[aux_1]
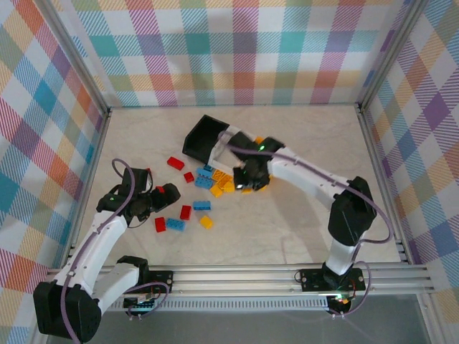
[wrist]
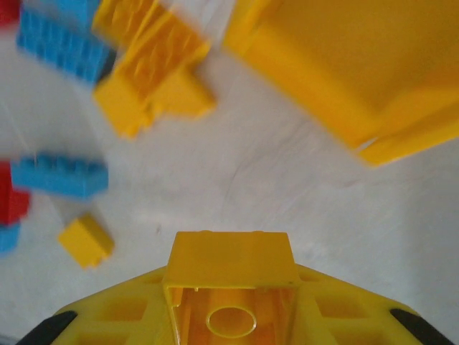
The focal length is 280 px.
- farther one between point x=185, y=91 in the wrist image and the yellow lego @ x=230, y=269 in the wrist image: point x=185, y=91 in the wrist image
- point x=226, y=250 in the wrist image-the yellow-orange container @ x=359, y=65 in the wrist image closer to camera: point x=226, y=250 in the wrist image
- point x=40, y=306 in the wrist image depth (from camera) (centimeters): 28.8
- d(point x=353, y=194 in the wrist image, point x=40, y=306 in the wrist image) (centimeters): 32.1
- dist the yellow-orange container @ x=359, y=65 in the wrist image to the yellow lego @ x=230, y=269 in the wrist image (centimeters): 17.1
